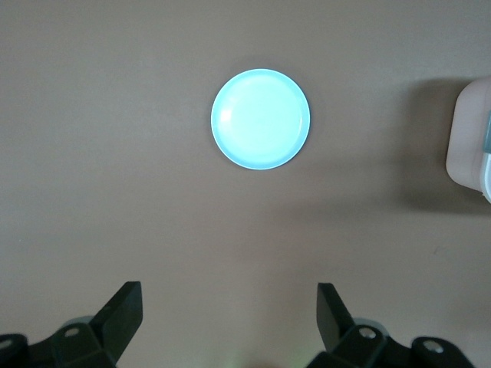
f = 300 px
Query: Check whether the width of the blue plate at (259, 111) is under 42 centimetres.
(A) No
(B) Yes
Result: B
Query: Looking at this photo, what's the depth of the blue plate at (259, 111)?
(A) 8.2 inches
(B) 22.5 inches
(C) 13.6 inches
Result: B
